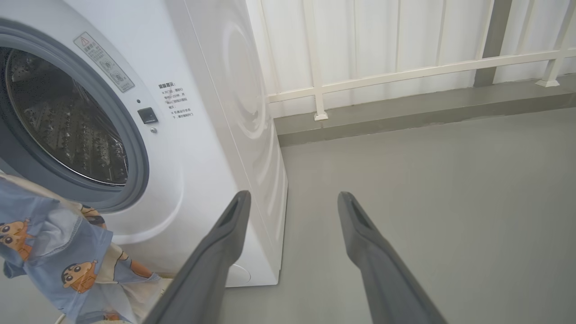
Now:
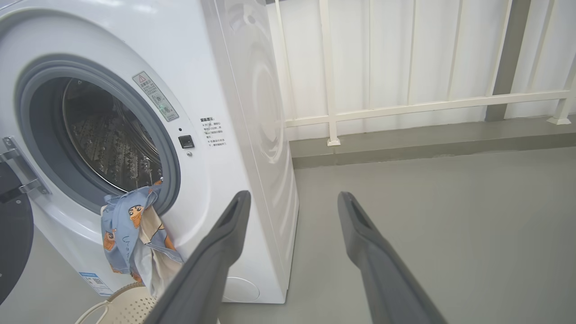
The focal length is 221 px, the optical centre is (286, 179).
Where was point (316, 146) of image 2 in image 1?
[303, 121]
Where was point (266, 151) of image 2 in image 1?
[245, 125]
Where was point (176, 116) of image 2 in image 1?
[131, 85]
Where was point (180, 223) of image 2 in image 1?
[153, 212]
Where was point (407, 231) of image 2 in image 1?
[398, 202]
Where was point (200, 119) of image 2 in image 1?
[159, 86]
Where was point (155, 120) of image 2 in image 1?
[108, 92]
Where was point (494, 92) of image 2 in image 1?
[484, 56]
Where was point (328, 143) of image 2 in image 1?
[315, 117]
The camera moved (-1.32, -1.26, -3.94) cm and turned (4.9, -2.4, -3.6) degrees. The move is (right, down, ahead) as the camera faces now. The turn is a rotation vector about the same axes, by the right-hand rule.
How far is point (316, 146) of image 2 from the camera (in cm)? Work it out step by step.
In image 1: (303, 121)
Lens distortion: small
Without the rotation = (303, 121) rotated by (-4.9, 2.4, 3.6) degrees = (315, 142)
Shift in y = 142 - 146 = -4 px, too small to triangulate
Estimated depth ≈ 131.7 cm
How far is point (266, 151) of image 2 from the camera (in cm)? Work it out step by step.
In image 1: (245, 125)
Lens distortion: small
Without the rotation = (245, 125) rotated by (-4.9, 2.4, 3.6) degrees = (258, 143)
Shift in x = 258 - 266 = -8 px, too small to triangulate
Estimated depth ≈ 50.2 cm
